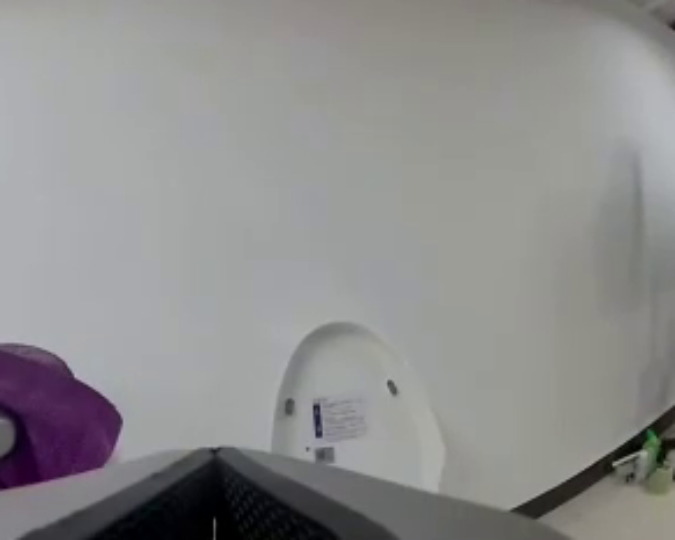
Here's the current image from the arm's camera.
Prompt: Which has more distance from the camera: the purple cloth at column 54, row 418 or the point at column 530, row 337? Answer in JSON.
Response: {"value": "point at column 530, row 337"}

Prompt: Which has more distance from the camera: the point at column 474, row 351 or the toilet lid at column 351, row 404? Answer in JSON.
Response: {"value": "point at column 474, row 351"}

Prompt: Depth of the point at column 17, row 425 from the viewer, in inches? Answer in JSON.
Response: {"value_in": 4.6}

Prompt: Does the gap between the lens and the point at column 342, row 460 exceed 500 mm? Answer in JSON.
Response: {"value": true}

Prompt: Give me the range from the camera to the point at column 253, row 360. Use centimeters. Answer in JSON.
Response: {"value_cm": 89.5}

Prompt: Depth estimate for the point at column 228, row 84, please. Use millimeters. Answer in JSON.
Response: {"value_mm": 916}

